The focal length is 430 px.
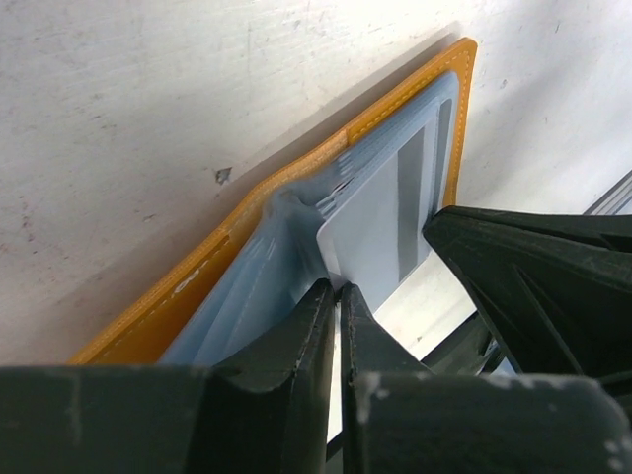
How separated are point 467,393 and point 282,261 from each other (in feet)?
0.313

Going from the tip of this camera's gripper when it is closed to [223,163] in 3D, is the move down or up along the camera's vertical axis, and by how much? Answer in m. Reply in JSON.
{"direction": "up", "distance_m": 0.037}

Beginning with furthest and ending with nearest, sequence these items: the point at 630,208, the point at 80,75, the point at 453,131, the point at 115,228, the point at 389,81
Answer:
the point at 630,208
the point at 453,131
the point at 389,81
the point at 115,228
the point at 80,75

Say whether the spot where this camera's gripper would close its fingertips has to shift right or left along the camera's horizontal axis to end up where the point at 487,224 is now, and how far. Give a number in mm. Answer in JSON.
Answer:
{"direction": "right", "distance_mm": 58}

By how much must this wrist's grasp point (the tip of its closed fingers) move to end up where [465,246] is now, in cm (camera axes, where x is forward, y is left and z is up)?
(1.4, -5.1, 1.5)

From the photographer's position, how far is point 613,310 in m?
0.133

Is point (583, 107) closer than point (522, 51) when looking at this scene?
No

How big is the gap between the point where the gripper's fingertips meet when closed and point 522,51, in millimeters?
127

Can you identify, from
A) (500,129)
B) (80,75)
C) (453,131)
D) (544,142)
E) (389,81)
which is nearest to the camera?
(80,75)

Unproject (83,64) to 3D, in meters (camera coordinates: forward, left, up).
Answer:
(0.079, 0.041, 0.031)

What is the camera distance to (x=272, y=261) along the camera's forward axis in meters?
0.120

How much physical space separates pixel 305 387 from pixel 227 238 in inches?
2.05

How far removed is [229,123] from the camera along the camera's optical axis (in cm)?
10.4

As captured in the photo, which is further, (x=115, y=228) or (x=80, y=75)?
(x=115, y=228)

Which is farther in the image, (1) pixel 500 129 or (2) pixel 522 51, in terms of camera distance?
(1) pixel 500 129

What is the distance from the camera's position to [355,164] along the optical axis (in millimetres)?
125

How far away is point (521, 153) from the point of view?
230mm

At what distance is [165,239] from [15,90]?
4.5 cm

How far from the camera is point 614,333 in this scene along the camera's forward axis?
0.138 m

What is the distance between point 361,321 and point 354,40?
0.242 ft

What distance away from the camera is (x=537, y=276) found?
0.484ft

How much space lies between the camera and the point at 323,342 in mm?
108

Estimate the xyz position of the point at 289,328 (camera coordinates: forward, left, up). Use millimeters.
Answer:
(100, 6, -21)

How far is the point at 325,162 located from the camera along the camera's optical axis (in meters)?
0.125

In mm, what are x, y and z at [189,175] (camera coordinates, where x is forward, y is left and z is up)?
(105, 30, 15)

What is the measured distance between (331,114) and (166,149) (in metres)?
0.048

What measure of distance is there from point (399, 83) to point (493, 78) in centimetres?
6.1
